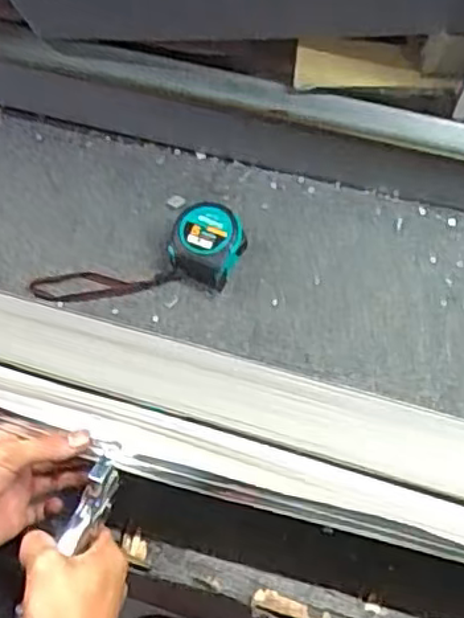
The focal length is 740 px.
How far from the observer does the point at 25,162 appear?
2.377 feet

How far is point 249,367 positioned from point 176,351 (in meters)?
0.064

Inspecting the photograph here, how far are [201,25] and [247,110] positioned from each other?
0.082 m

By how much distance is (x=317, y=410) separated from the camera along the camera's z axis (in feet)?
2.026

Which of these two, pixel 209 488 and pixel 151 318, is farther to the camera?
pixel 151 318

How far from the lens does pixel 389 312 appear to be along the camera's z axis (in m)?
0.683

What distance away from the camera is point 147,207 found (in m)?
0.710

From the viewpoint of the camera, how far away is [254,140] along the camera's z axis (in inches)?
27.27

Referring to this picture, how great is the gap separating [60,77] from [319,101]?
22.9 centimetres

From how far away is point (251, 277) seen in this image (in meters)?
0.686

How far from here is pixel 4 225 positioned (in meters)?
0.702

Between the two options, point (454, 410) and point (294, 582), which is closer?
point (294, 582)

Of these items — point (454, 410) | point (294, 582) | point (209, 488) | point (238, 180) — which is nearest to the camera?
point (209, 488)

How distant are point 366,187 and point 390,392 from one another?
0.669 feet

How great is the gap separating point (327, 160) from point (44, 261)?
280mm

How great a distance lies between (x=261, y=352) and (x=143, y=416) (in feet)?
0.490

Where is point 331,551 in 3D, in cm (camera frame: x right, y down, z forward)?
(8.2, 20.0, 60.6)

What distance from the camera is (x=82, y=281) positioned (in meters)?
0.677

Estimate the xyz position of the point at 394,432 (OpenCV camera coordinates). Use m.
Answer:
(0.134, 0.102, 0.613)

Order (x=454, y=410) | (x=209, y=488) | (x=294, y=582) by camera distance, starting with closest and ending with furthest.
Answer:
(x=209, y=488) < (x=294, y=582) < (x=454, y=410)

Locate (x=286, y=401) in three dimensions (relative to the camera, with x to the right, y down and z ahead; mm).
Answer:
(45, 78, 620)

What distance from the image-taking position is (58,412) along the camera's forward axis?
21.22 inches

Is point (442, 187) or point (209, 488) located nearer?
point (209, 488)
